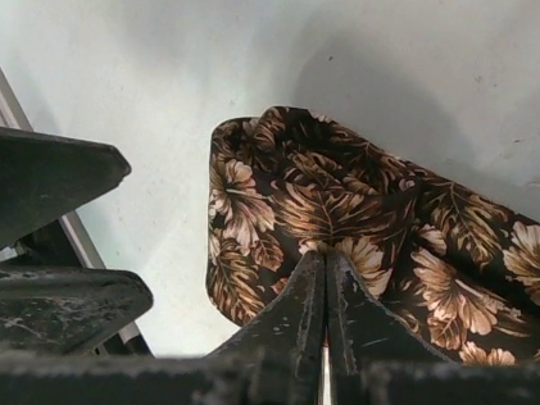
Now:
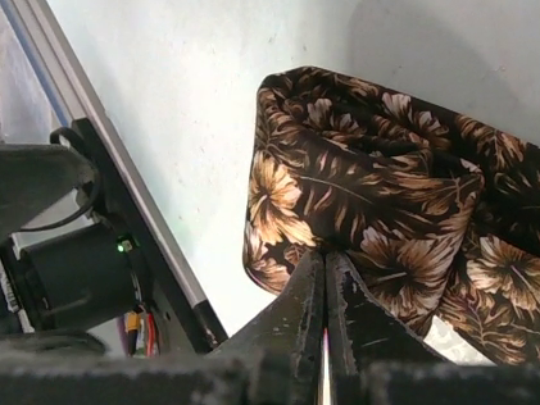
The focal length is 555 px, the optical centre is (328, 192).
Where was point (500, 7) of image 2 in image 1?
[451, 111]
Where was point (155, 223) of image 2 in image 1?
[86, 254]
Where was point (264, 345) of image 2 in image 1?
on the gripper
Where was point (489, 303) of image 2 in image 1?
hidden
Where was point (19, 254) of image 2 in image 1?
out of view
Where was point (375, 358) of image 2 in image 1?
on the gripper
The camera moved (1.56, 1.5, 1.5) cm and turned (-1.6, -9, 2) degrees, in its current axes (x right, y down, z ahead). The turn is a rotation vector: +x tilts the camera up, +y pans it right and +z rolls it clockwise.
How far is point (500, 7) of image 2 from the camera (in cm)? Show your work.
In image 1: (451, 111)
Lens distortion: small
Without the rotation = (451, 111) rotated by (1.6, 9, -2) degrees = (544, 85)
Disparity in y = 85 − 7 = 78 px
Pixels from centre = 85 − 192 = -107 px
Depth = (focal length × move down − pixels from centre × move ahead) / disparity = (555 × 1.5 − (-107) × 1.5) / 78 = (832.5 − (-160.5)) / 78 = 993 / 78 = 12.7 cm
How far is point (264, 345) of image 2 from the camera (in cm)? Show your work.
In image 1: it moves with the camera, so can't triangulate
Estimated depth ≈ 8.3 cm
